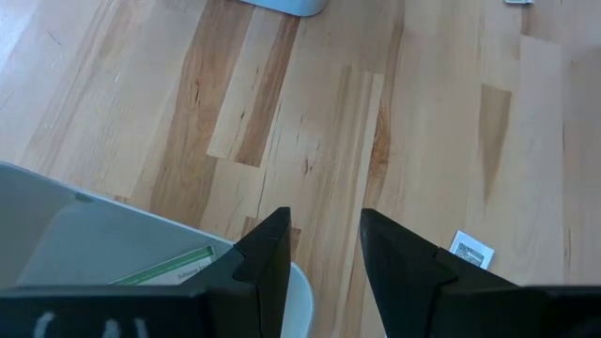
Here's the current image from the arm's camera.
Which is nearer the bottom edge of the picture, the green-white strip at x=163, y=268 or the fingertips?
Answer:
the green-white strip at x=163, y=268
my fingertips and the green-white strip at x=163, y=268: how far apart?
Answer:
16.0 cm
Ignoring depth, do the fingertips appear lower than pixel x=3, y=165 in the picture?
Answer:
yes
